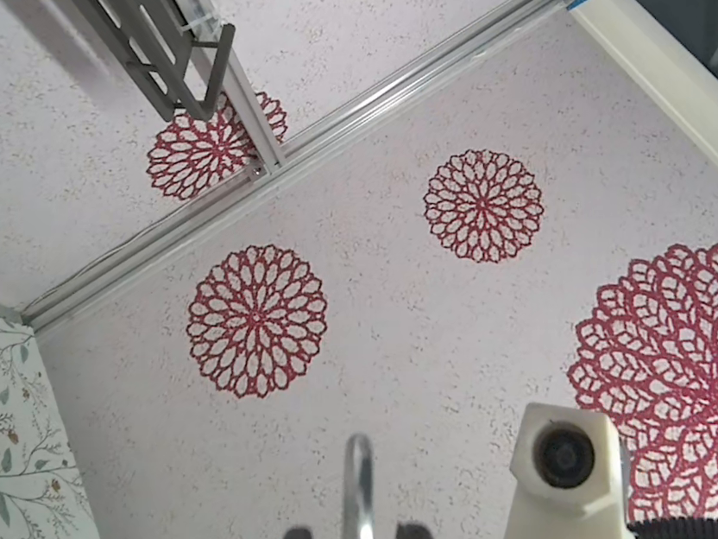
| the spot at (110, 424) depth estimate | 82.9 cm |
| the spot at (136, 450) camera distance | 81.3 cm |
| camera range to the spot at (142, 507) | 79.1 cm |
| the spot at (624, 368) observed depth | 74.4 cm |
| the spot at (63, 472) distance from lens | 72.4 cm |
| distance from camera to the spot at (457, 259) | 81.7 cm |
| 3D dist the spot at (110, 424) to the spot at (457, 259) | 52.9 cm |
